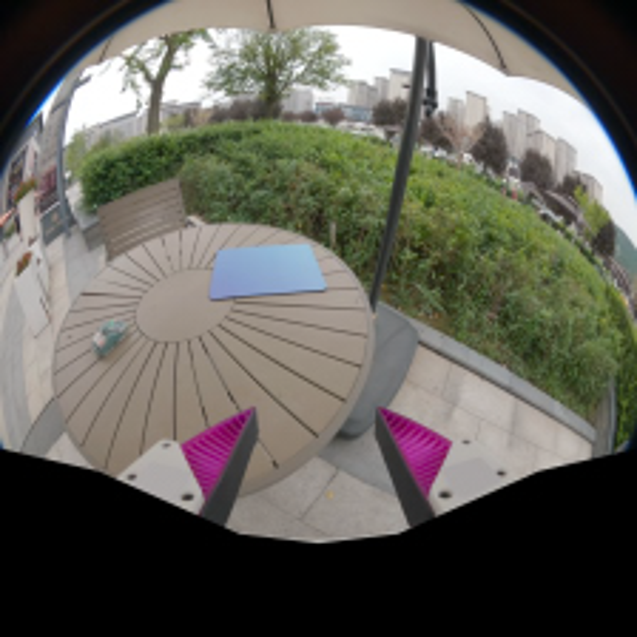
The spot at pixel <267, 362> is 0 centimetres above the table.
